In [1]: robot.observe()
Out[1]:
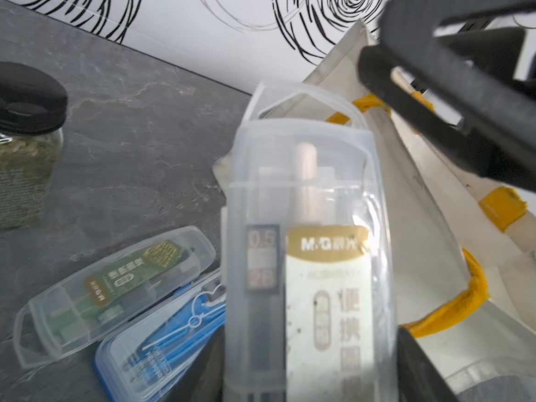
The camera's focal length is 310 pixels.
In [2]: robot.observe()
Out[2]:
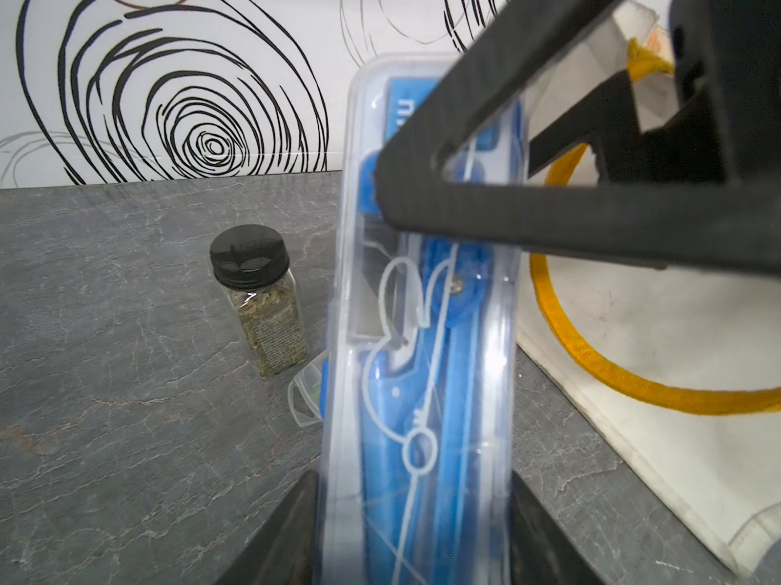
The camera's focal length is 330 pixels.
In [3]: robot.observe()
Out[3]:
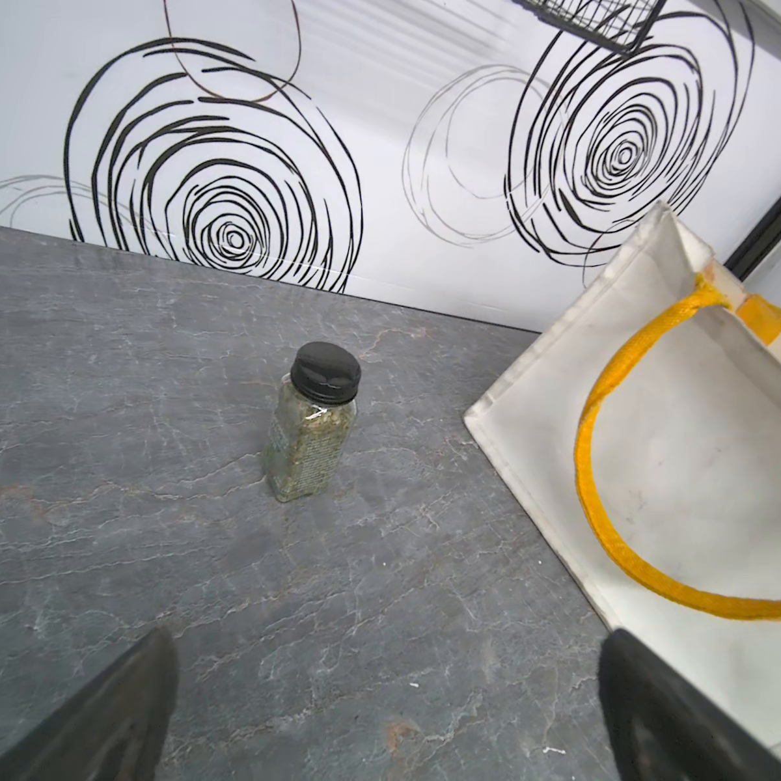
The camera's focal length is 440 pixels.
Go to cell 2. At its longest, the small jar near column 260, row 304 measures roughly 11 cm.
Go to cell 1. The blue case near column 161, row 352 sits 21 cm from the camera.
